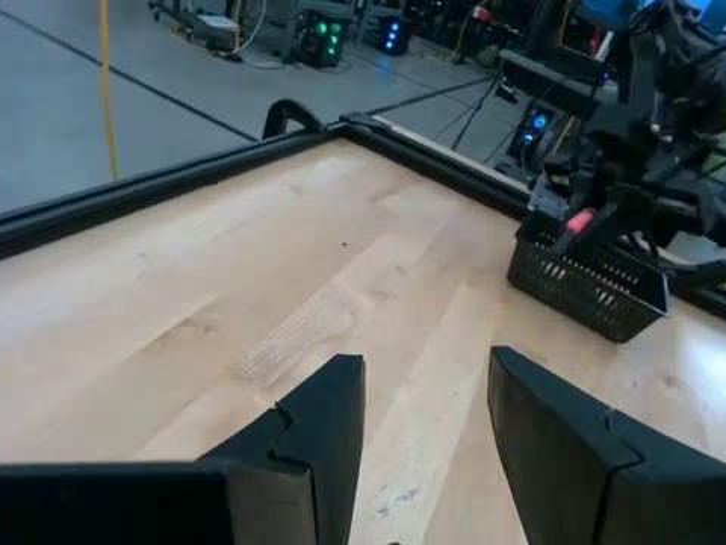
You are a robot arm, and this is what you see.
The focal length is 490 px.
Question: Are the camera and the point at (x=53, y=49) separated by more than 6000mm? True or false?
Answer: false

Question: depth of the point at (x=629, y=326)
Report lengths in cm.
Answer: 44.4cm

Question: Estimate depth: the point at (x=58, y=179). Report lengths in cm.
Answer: 189.3cm

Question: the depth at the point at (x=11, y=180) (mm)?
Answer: 1796mm

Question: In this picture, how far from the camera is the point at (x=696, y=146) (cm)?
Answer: 44.7cm

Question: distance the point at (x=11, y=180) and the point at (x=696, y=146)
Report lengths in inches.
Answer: 82.2in

